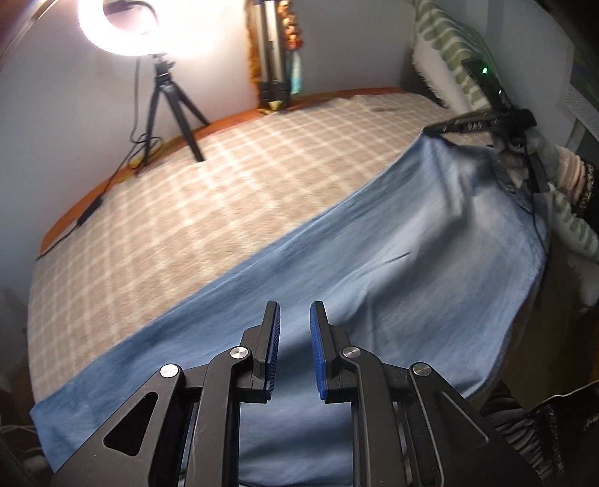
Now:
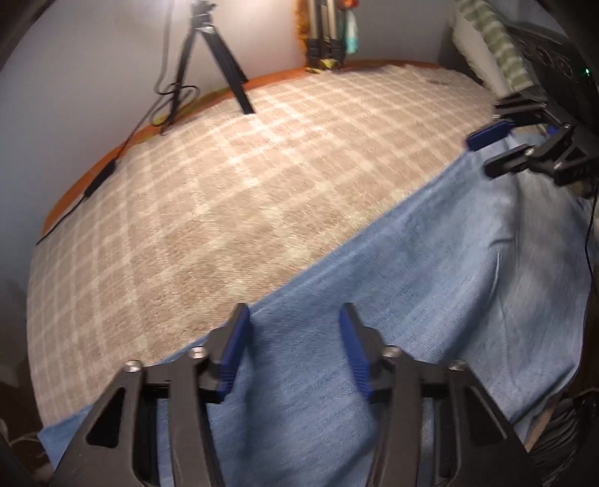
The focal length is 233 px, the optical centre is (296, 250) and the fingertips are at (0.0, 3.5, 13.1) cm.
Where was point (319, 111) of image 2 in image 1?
[253, 156]
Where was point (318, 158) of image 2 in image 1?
[237, 201]
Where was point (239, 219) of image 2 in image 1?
[177, 249]
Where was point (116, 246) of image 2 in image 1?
[101, 265]
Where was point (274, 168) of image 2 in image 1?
[205, 211]
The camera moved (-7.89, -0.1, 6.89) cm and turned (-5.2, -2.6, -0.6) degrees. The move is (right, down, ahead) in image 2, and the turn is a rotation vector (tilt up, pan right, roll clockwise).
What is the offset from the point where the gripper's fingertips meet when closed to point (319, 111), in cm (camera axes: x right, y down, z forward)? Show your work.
Match in image 1: (253, 156)
Lens distortion: too large to triangulate
Estimated depth ≈ 25.1 cm
Right of the camera ≈ 2.9 cm
Down from the camera ≈ -17.3 cm
From the fingertips = (right, down, depth) - fingertips = (2.9, -17.3, 25.1) - (0.0, 3.5, 13.1) = (2.9, -20.8, 12.0) cm
Between the fingers? no
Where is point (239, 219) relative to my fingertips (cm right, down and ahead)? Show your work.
Match in image 1: (177, 249)
Lens distortion: too large to triangulate
Estimated depth ≈ 17.4 cm
Right of the camera ≈ -4.4 cm
Down from the camera ≈ -2.4 cm
From the fingertips = (right, down, depth) - fingertips = (-4.4, -2.4, 17.4) - (0.0, 3.5, 13.1) = (-4.4, -5.9, 4.3) cm
Between the fingers? no
